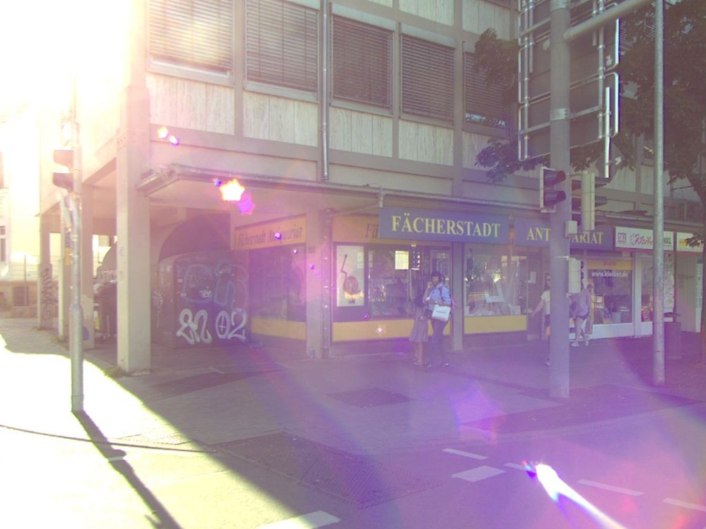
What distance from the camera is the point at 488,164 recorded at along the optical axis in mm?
14875

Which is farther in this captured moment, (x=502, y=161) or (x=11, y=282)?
(x=11, y=282)

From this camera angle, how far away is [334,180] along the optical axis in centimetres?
1016

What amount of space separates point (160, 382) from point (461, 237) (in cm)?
618

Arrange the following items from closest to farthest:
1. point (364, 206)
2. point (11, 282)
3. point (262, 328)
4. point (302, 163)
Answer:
point (364, 206) < point (302, 163) < point (262, 328) < point (11, 282)

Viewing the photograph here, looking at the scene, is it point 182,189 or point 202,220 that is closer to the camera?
point 182,189

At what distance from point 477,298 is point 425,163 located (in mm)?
3959

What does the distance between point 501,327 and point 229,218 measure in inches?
287

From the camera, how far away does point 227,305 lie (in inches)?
575

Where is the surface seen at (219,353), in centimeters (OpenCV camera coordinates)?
(-269, 172, 1243)

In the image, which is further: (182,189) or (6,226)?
(6,226)

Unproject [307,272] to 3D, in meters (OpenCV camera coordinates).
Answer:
(-0.90, 0.15, 12.41)

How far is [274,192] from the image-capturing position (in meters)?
10.4

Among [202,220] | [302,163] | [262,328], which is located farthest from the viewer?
[202,220]

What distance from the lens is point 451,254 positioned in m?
14.1

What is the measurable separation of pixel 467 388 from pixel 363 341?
159 inches

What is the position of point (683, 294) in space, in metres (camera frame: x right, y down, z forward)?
(10.79, 0.96, 20.44)

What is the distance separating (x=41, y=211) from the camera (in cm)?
1982

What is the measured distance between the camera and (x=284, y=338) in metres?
13.4

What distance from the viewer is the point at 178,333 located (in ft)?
45.6

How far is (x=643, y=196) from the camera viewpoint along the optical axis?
723 inches

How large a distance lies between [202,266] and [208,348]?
1958 millimetres

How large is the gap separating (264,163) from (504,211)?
500cm
